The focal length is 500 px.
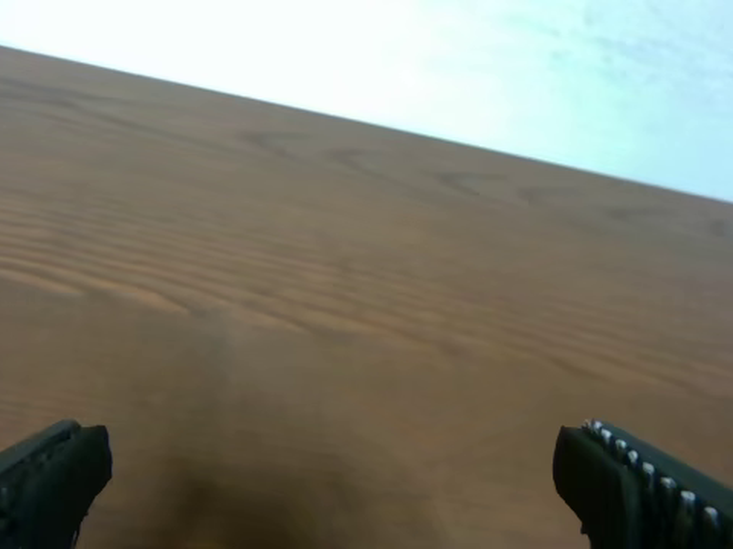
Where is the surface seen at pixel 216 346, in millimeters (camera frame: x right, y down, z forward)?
(-87, 42, 280)

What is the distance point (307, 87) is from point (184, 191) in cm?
23.6

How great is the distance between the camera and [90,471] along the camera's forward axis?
8.4cm

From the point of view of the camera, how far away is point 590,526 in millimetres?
87

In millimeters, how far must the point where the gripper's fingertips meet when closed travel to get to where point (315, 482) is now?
155

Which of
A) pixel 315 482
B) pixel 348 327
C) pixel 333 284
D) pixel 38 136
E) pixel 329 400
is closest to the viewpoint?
pixel 315 482

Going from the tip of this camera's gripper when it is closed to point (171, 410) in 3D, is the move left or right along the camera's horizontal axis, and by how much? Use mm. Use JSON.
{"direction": "left", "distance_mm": 91}

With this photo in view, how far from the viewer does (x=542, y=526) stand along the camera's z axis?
24.9 cm

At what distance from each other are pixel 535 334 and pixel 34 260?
1.106 ft

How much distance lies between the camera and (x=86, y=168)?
0.38 meters

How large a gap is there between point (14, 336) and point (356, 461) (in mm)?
191

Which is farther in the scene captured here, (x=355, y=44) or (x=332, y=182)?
(x=355, y=44)

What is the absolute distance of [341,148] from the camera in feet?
1.69

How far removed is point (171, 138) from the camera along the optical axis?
0.45 m

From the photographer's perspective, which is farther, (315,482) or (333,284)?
(333,284)

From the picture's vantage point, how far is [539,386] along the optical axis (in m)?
0.32

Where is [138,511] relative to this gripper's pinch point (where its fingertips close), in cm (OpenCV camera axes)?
(-9.0, 6.7, 10.8)

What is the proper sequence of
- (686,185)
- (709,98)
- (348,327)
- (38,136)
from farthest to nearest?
1. (686,185)
2. (709,98)
3. (38,136)
4. (348,327)

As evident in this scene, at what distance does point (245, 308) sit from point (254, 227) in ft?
0.29

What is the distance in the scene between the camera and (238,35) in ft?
1.71

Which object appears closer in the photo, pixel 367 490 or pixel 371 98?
pixel 367 490

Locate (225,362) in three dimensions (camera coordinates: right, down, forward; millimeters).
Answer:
(-80, 49, 274)

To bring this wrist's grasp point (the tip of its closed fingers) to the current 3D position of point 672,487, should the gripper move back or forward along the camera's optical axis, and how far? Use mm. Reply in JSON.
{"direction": "back", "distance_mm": 25}

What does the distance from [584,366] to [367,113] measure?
371 mm

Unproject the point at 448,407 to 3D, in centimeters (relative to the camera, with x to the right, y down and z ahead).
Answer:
(4.7, 7.8, 29.1)

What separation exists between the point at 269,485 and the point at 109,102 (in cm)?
41.6

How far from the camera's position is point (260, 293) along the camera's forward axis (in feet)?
1.06
